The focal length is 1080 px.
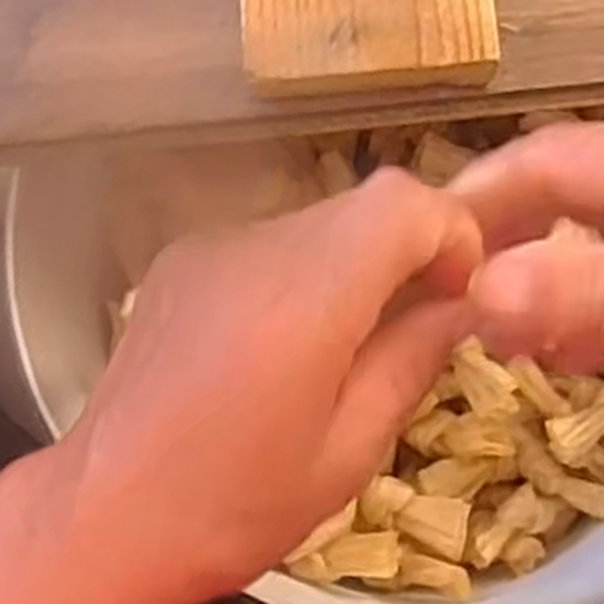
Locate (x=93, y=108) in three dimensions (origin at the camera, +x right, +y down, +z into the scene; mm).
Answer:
(-76, -70, 387)

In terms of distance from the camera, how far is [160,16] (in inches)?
15.38

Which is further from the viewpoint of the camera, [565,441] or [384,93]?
[565,441]

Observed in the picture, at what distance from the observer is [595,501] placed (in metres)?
0.47

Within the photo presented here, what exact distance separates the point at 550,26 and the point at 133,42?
155mm

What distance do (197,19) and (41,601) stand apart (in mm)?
218

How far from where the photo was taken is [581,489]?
475 millimetres

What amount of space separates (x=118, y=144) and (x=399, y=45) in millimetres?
108

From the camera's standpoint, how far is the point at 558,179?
10.71 inches

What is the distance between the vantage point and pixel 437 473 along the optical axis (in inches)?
18.73

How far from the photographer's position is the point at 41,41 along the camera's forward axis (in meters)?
0.39

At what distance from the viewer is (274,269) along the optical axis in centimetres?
24.6

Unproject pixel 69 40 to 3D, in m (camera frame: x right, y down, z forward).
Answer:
(-0.086, -0.097, 0.391)

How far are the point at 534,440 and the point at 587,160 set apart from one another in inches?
8.85

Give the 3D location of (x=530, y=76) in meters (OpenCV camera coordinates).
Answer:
(0.084, -0.082, 0.384)

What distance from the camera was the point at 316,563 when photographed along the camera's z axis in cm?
46.3

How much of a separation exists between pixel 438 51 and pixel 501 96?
0.04 m

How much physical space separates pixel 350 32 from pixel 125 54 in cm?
8.5

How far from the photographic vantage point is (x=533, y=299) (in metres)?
0.26
